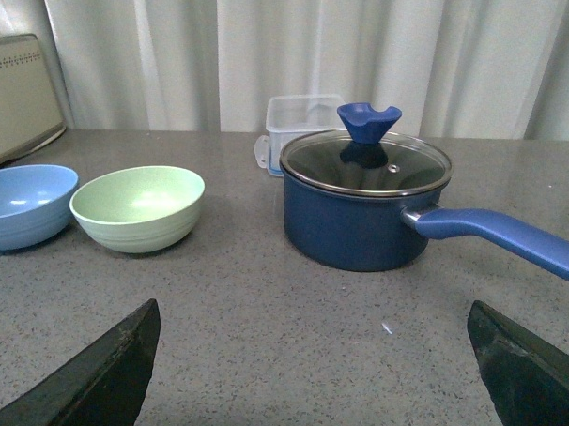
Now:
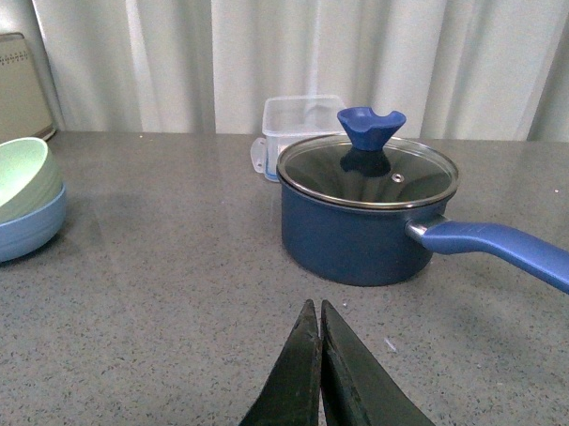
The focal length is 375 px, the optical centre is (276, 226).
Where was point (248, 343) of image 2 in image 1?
[252, 322]
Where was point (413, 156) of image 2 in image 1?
[409, 150]
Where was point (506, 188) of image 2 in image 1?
[501, 183]
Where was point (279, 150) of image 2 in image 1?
[282, 145]
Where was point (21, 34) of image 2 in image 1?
[34, 35]
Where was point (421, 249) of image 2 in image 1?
[415, 235]
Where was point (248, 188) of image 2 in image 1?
[252, 182]
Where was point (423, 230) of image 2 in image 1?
[417, 216]
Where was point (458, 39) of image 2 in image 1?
[456, 41]
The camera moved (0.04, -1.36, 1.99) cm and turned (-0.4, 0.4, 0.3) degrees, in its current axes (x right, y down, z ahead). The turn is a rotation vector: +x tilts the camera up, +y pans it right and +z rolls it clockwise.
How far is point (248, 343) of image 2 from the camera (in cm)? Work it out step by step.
In image 1: (252, 322)
Lens distortion: small
Corrected for the turn = (252, 322) rotated by (0.4, -0.4, -0.3) degrees = (250, 319)
Parallax in y = 319 - 343 = -24 px
Pixels from centre = 319 - 226 = 93 px
Depth = (focal length × move down - pixels from centre × move ahead) / parallax = (375 × (-1.36) - 93 × 1.99) / (-24) = (-510 - 185.07) / (-24) = -695.07 / (-24) = 29.0 cm
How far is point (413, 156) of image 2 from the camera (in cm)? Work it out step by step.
In image 1: (409, 150)
Lens distortion: small
Corrected for the turn = (409, 150) rotated by (0.4, -0.4, -0.3) degrees = (406, 147)
Parallax in y = 147 - 156 = -9 px, too small to triangulate
Depth ≈ 36.7 cm
